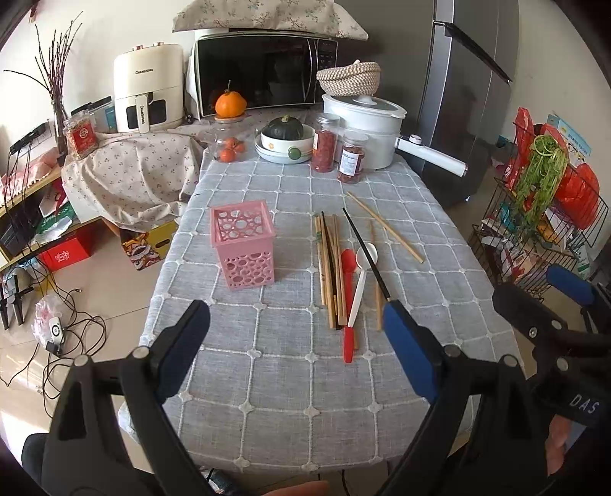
* **the wooden chopstick seen at 385,224–the red spoon seen at 348,257 distance:** 5 inches
* **the pink basket width:** 3 inches
* **the squash seen at 287,128 z distance from camera:** 22 inches
* **distance camera to the microwave:** 22 inches
* **the wooden chopstick seen at 385,224 vs the pink basket nearer:** The pink basket
